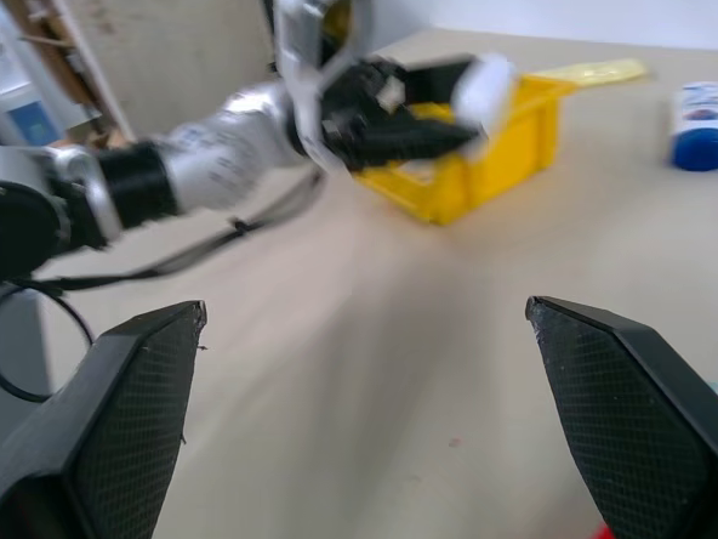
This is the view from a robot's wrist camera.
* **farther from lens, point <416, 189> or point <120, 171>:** Point <416, 189>
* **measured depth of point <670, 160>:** 18 in
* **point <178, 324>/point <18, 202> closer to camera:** Point <178, 324>
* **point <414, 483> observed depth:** 10 in
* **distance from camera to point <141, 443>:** 3 in
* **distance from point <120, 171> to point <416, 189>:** 9 in
